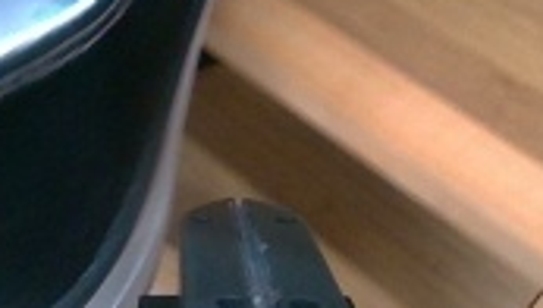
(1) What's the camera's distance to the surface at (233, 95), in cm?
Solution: ~40.5 cm.
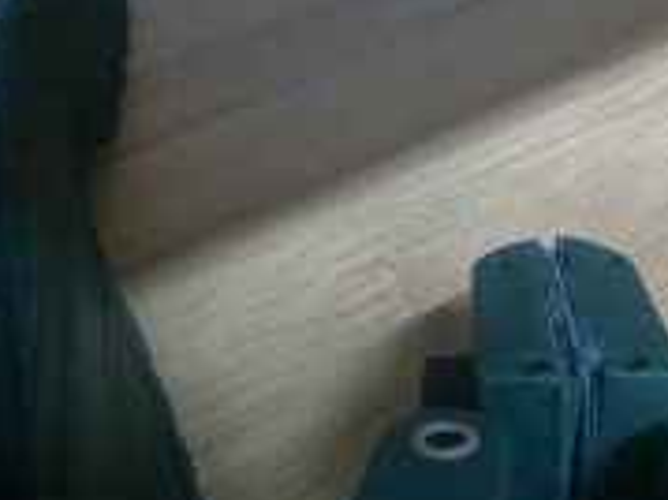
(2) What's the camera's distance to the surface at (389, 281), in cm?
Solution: ~12.6 cm.
